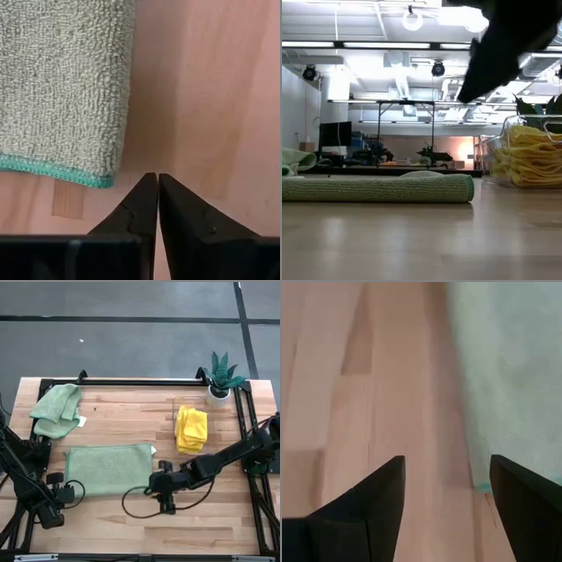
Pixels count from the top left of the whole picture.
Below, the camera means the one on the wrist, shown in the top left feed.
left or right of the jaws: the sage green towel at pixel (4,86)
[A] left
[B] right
A
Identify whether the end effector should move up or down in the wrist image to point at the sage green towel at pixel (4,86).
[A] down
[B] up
B
